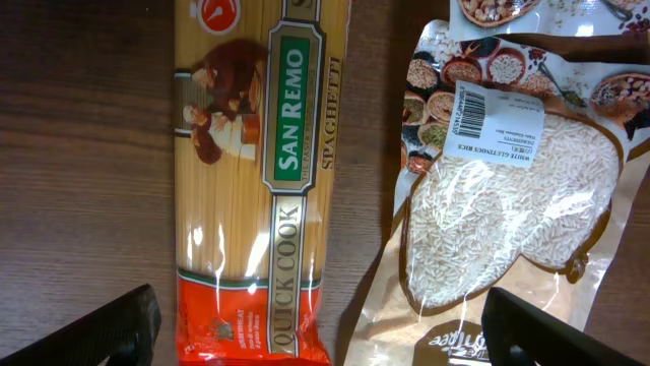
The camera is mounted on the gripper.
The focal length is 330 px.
the surface at (266, 318) depth: 17.7 cm
depth at the surface at (352, 180): 19.7 cm
depth at the surface at (563, 179): 18.4 cm
closer one (the surface at (286, 24), the surface at (243, 309)): the surface at (286, 24)
the surface at (39, 334) depth from viewpoint: 20.4 cm
